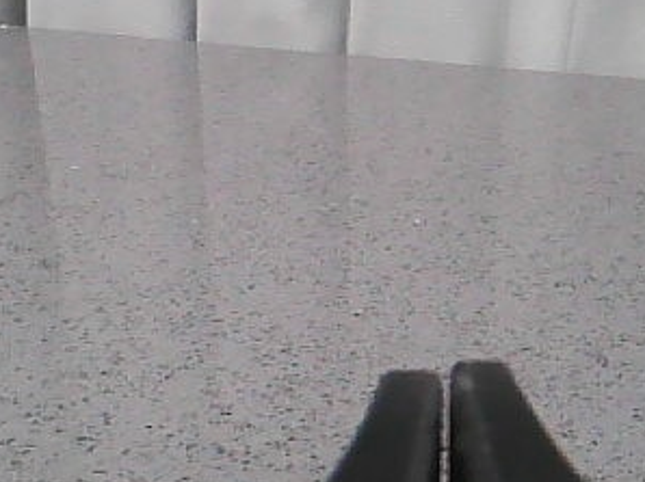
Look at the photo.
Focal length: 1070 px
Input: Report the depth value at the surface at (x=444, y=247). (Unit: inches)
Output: 19.1 inches from the camera.
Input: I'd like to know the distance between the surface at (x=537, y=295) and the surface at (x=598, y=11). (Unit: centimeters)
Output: That's roughly 38.4 centimeters.
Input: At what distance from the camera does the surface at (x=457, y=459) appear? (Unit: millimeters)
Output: 100 millimeters.
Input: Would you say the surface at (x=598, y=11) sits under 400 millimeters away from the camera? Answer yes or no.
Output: no
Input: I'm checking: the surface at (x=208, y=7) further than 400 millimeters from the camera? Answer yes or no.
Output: yes
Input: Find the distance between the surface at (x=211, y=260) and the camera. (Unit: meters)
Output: Close to 0.470 meters.
